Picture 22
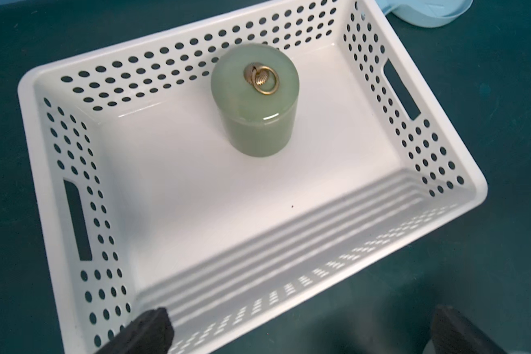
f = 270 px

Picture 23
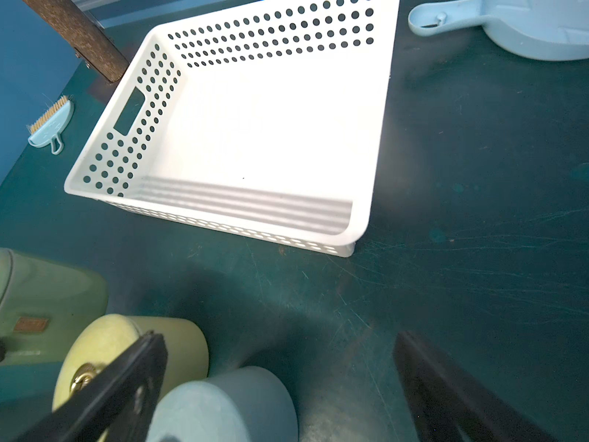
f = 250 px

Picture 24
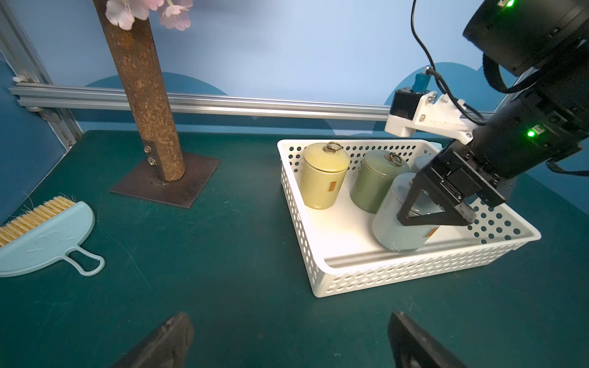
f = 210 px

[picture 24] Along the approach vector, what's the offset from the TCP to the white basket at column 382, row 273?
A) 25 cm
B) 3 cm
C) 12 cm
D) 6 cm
C)
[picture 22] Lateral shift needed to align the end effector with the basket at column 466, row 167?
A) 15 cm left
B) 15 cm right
B)
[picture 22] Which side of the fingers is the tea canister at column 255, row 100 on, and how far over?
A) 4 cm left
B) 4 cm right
A)
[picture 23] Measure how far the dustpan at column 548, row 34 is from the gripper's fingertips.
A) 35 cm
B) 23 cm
A)
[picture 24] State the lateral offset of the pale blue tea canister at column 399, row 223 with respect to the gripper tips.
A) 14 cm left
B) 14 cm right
B)
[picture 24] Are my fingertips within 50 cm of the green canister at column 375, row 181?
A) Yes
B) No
A)
